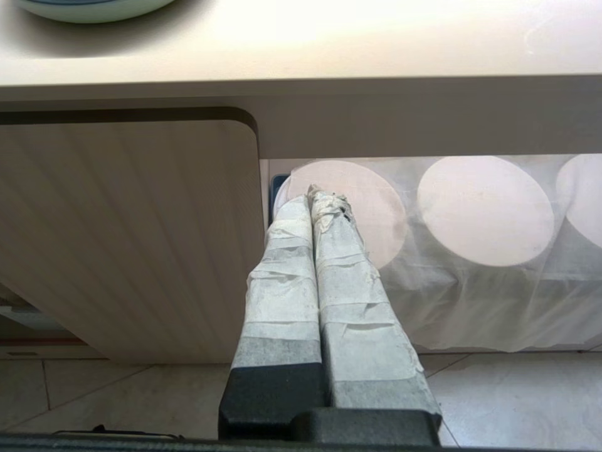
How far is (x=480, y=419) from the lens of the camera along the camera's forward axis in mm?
988

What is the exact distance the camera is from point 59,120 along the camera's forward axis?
301 mm

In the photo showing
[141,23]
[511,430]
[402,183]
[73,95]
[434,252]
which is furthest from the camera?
[511,430]

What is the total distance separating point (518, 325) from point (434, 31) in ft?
2.243

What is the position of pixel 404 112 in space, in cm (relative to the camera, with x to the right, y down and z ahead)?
(8.2, -9.1, 32.4)

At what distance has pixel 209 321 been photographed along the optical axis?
728mm

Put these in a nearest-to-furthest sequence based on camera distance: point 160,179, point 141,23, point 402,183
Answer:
1. point 141,23
2. point 160,179
3. point 402,183

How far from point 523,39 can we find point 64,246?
52.6cm

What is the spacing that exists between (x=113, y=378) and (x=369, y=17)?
1.031 metres

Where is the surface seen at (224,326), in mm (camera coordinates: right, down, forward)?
(-151, 194, 758)

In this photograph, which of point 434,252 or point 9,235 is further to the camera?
point 434,252

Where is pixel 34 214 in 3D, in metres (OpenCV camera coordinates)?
(-0.290, -0.013, 0.409)

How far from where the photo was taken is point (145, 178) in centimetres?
36.5

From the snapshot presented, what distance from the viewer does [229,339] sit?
83.0 centimetres

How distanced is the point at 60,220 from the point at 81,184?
3.39 inches

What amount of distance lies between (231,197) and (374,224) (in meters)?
0.378

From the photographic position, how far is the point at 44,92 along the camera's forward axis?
280 millimetres

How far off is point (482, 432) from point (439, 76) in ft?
3.190

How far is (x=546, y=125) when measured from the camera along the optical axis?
351mm

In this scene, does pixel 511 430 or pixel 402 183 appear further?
pixel 511 430

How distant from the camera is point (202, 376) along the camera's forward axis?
1.010 meters

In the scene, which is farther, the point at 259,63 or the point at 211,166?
the point at 211,166

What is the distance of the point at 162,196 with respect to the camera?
392 mm
